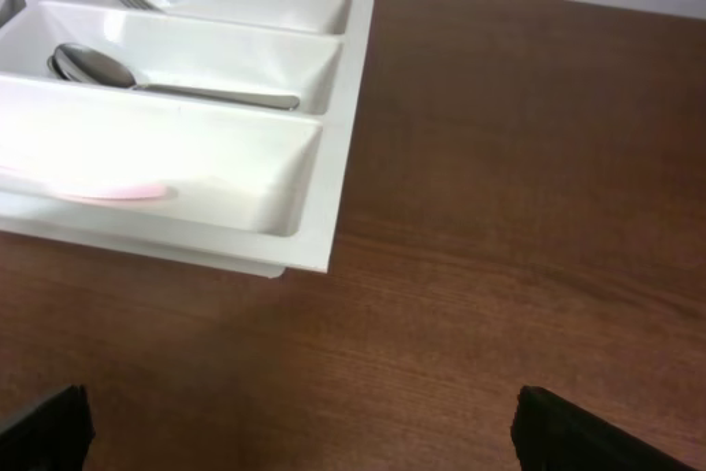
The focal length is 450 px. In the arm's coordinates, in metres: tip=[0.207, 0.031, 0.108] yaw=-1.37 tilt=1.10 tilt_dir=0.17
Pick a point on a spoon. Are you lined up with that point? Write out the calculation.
Spoon: at (80, 63)
Where the gripper would land if lowered vertically: below the image
Error right in the image ≈ -0.161 m
Error up in the image ≈ 0.279 m
Image right, in the arm's axes = (cos(yaw), sin(yaw)) = (cos(-1.37), sin(-1.37)) = (0.199, -0.980)
Image up, in the arm's axes = (-sin(yaw), cos(yaw)) = (0.980, 0.199)
Move = error right · image right + error up · image up = -0.161 · (0.199, -0.980) + 0.279 · (0.980, 0.199) = (0.241, 0.213) m
Goal = tip + move = (0.207, 0.031) + (0.241, 0.213) = (0.448, 0.244) m
Length of the move = √(0.241² + 0.213²) = 0.322 m
Lined up (within 0.02 m)? 0.322 ≥ 0.02, so no
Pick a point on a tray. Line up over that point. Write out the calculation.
Tray: at (7, 149)
Where the gripper would land if lowered vertically: below the image
Error right in the image ≈ -0.196 m
Error up in the image ≈ 0.207 m
Image right, in the arm's axes = (cos(yaw), sin(yaw)) = (cos(-1.37), sin(-1.37)) = (0.199, -0.980)
Image up, in the arm's axes = (-sin(yaw), cos(yaw)) = (0.980, 0.199)
Move = error right · image right + error up · image up = -0.196 · (0.199, -0.980) + 0.207 · (0.980, 0.199) = (0.164, 0.233) m
Goal = tip + move = (0.207, 0.031) + (0.164, 0.233) = (0.371, 0.264) m
Length of the move = √(0.164² + 0.233²) = 0.285 m
Lined up before moving (within 0.02 m)? 0.285 ≥ 0.02, so no
